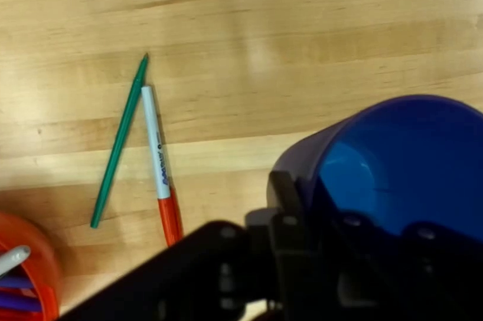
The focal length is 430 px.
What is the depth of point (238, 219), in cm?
35.6
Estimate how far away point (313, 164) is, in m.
0.15
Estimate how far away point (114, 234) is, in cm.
36.1
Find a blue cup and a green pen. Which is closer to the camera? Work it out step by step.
Blue cup: at (414, 162), depth ≈ 20.5 cm
Green pen: at (133, 99), depth ≈ 34.1 cm
Depths: 20.5 < 34.1
Closer to the camera: blue cup
